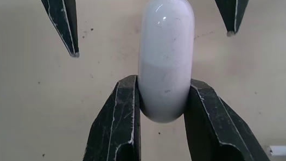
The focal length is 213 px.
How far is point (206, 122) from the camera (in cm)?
6.5
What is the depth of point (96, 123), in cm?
6.6
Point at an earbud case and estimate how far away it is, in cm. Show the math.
Position in the image: (166, 50)
Opposite edges: (139, 56), (192, 59)
Apparent size = sqrt((192 - 139)^2 + (59 - 56)^2) = 53 px
Real size ≈ 2.0 cm
Depth = focal length * real size / apparent size = 213 * 2.0 / 53 = 8.0 cm
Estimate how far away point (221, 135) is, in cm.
6.0
